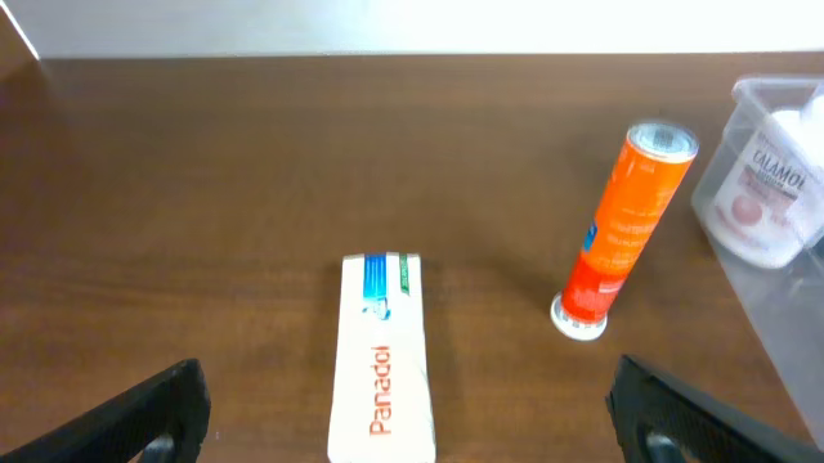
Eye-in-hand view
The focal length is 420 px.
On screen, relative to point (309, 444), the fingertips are higher.
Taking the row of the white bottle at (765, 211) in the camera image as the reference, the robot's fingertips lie below it.
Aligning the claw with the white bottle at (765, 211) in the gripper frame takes 23.1 centimeters right and 3.5 centimeters down.
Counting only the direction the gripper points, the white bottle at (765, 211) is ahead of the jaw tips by 17.9 centimeters.
